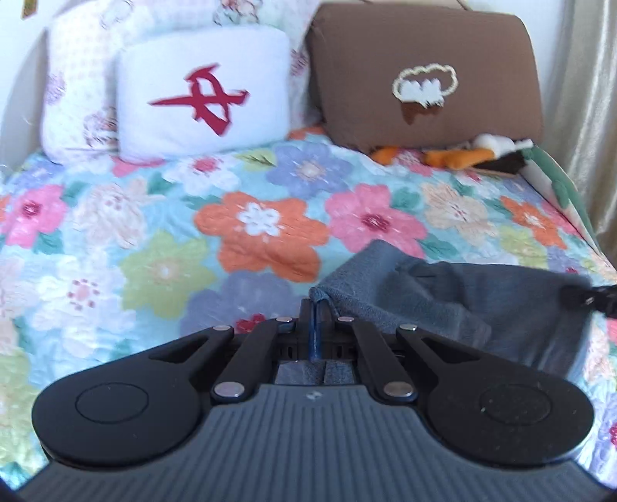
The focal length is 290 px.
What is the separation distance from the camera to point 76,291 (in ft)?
0.836

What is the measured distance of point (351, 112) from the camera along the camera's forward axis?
533 millimetres

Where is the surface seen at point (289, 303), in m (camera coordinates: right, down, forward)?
(-0.025, 0.070, 0.304)

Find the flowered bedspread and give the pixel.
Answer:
(231, 231)

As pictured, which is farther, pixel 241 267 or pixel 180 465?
pixel 241 267

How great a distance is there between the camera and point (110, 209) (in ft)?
1.149

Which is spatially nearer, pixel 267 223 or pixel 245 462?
pixel 245 462

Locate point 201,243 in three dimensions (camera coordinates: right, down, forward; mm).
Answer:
(-141, 7, 349)

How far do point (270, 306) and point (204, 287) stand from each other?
7.8 centimetres

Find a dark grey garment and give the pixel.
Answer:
(462, 297)

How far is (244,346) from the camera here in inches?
3.16

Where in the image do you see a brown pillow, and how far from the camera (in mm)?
[424, 73], 486 mm

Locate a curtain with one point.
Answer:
(586,96)

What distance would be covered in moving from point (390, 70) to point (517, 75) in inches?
15.01

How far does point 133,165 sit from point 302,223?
33.7 cm

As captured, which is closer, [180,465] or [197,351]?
[180,465]

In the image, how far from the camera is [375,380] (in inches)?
2.47

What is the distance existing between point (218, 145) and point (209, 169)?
2.27 inches

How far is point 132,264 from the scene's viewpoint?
30.8cm

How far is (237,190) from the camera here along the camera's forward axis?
44.0 cm

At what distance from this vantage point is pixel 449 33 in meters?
0.458
